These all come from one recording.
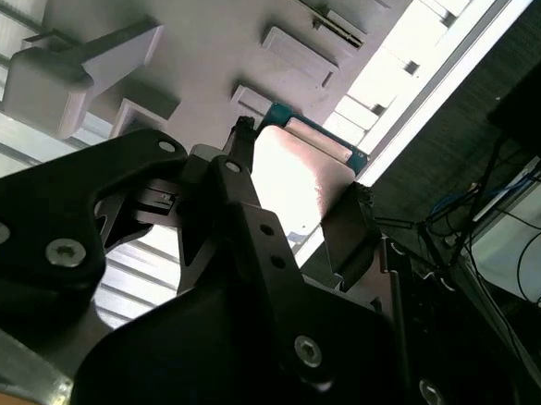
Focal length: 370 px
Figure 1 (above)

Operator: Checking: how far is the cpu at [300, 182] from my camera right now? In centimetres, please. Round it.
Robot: 15 centimetres
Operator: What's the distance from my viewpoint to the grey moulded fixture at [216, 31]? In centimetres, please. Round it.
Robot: 26 centimetres
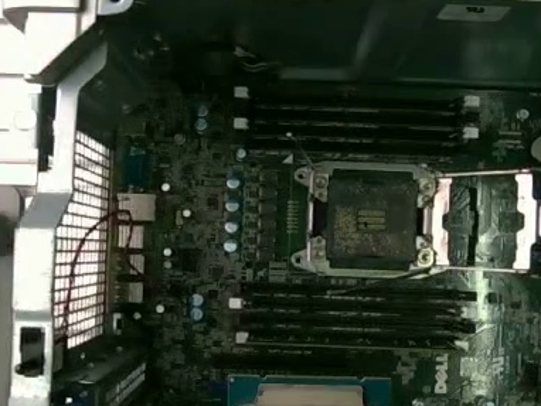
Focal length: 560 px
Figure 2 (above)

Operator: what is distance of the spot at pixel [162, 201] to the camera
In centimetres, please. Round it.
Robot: 37 centimetres
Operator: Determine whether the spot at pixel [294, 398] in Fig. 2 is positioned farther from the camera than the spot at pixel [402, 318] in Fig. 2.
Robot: nope
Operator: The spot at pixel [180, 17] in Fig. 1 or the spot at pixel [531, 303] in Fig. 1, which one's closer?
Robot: the spot at pixel [180, 17] in Fig. 1
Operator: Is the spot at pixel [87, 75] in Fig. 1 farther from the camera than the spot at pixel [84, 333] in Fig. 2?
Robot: nope
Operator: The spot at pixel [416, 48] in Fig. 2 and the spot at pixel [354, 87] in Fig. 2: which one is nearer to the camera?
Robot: the spot at pixel [416, 48] in Fig. 2
